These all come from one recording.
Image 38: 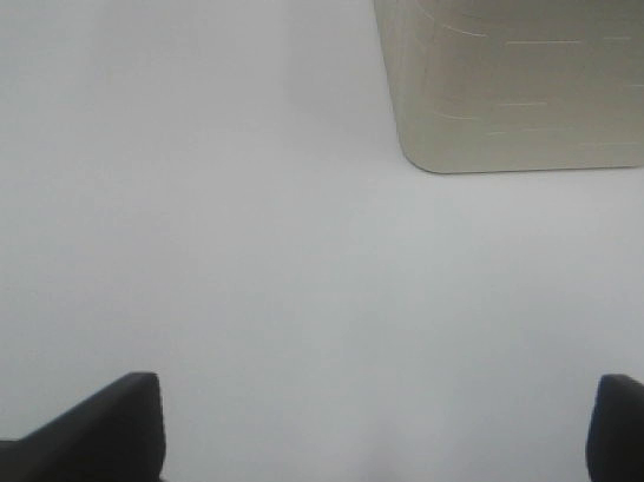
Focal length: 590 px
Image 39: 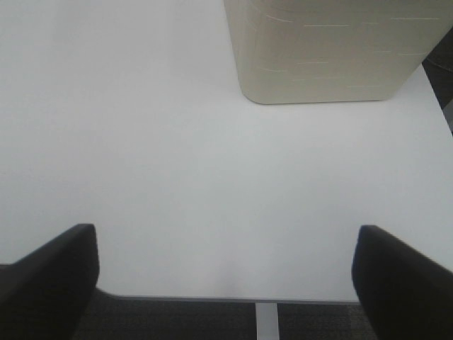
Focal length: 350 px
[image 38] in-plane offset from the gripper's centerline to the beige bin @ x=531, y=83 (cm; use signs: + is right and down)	(+10, -4)
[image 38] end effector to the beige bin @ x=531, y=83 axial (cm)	29
